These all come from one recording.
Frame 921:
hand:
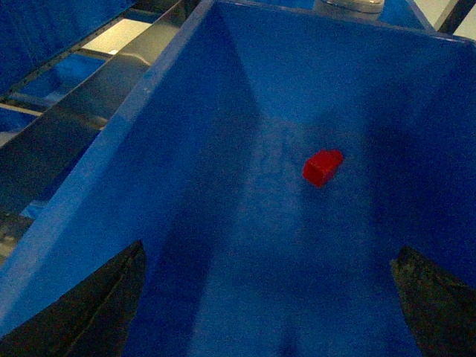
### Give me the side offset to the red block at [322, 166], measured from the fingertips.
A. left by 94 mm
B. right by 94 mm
B. right by 94 mm

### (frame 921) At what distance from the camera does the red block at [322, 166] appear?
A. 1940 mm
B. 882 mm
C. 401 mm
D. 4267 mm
C. 401 mm

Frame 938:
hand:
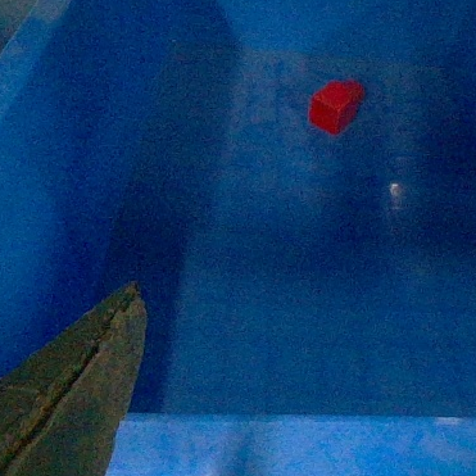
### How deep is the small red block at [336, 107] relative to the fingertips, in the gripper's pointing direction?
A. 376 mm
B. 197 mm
A. 376 mm

